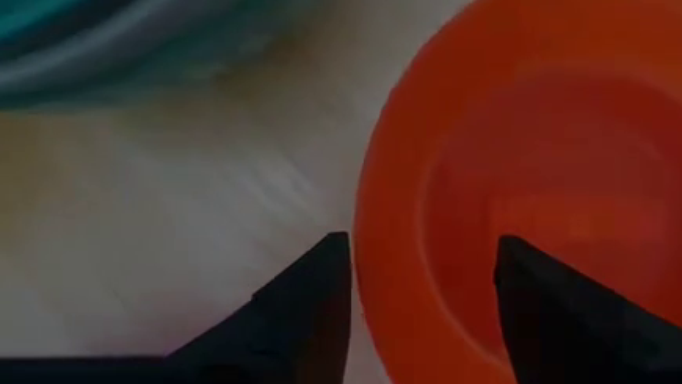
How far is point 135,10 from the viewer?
76 mm

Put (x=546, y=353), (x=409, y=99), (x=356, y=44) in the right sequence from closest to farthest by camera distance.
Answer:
(x=546, y=353)
(x=409, y=99)
(x=356, y=44)

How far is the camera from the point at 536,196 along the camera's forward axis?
0.129m

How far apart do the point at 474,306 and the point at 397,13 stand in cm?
8.6

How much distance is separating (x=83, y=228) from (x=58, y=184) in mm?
16

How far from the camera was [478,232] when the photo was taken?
129mm

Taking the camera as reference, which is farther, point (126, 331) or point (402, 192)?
point (126, 331)

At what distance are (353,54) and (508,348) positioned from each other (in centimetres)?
9.5

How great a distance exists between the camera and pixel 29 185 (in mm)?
166

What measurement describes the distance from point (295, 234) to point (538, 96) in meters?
0.078

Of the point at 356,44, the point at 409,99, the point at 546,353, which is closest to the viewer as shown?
the point at 546,353

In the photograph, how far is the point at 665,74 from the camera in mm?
118

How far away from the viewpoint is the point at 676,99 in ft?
0.393

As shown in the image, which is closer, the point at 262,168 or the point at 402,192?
the point at 402,192

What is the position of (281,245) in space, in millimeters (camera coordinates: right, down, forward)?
(-18, 16, 155)

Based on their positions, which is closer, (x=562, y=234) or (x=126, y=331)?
(x=562, y=234)

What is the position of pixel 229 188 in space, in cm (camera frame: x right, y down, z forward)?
(-3.4, -0.1, 15.7)

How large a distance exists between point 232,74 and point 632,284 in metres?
0.127

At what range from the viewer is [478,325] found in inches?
4.90

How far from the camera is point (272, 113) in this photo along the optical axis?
6.10 inches

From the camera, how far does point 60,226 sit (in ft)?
0.541

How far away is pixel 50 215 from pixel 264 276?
0.072m

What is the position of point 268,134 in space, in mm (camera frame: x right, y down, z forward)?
(-22, -18, 155)
